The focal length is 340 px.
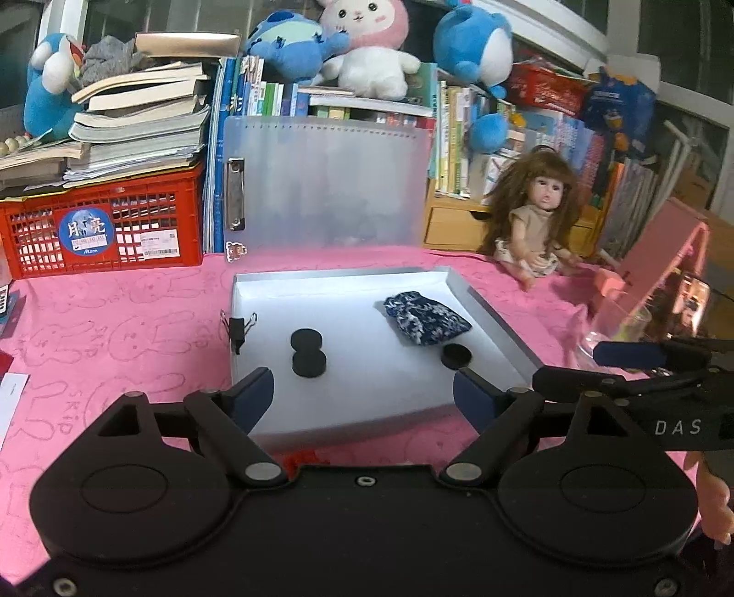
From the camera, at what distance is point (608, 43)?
1.990ft

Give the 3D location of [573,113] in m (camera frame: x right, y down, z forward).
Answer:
(0.493, -0.416, 0.621)

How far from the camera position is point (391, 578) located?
35 mm

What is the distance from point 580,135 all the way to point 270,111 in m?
0.676

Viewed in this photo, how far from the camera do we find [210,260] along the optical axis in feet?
1.573

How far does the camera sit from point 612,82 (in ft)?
1.889

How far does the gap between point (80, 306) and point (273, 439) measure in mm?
338

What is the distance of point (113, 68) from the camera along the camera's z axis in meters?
0.287

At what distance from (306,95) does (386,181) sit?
0.184 m

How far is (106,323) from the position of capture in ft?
1.059

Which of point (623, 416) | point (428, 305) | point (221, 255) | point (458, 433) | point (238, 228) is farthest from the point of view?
point (221, 255)

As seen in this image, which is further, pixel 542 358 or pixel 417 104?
pixel 417 104

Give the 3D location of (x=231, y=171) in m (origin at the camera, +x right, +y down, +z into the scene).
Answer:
(-0.179, -0.159, 0.416)

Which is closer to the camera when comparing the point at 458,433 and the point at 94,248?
the point at 458,433

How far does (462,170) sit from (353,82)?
0.277 metres

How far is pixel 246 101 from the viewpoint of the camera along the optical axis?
394 millimetres

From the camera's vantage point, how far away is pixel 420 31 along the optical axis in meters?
0.564

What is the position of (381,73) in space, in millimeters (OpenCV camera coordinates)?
(27, -356, 484)

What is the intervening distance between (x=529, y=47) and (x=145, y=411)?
959 mm

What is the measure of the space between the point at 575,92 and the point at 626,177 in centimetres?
24.6

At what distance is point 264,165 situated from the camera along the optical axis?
440mm

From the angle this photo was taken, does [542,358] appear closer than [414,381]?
No

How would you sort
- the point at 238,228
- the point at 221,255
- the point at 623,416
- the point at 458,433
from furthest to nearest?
1. the point at 221,255
2. the point at 238,228
3. the point at 458,433
4. the point at 623,416
